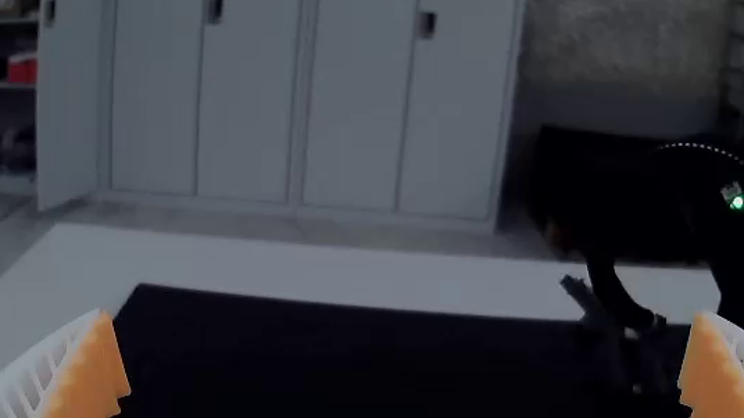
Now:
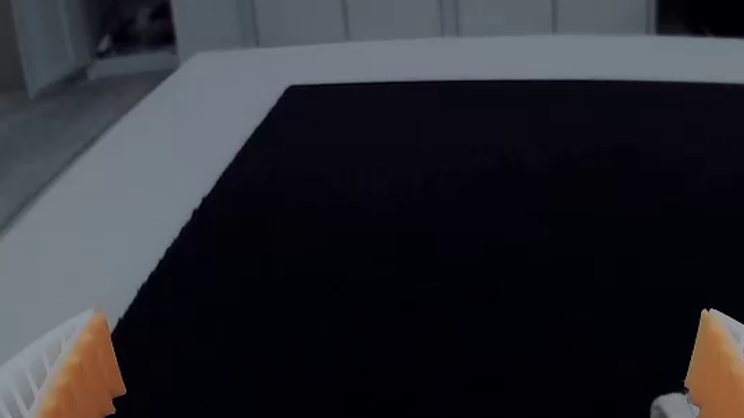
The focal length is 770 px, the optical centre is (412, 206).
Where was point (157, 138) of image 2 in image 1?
[24, 315]
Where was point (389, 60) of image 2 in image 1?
[231, 264]
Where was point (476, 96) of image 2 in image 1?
[306, 319]
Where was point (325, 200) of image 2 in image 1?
[168, 413]
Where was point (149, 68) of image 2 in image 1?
[8, 191]
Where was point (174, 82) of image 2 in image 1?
[38, 253]
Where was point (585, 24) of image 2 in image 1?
[427, 204]
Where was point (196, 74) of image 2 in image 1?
[58, 248]
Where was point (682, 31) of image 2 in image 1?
[524, 215]
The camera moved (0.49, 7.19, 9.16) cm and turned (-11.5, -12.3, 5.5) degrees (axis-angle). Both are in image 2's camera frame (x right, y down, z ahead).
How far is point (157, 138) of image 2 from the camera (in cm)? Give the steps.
Same point in image 1: (24, 315)
Lens distortion: too large to triangulate
Depth by eye ≈ 80.6 cm
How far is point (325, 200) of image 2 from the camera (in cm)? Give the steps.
Same point in image 1: (168, 413)
Lens distortion: too large to triangulate
Depth by eye ≈ 60.9 cm
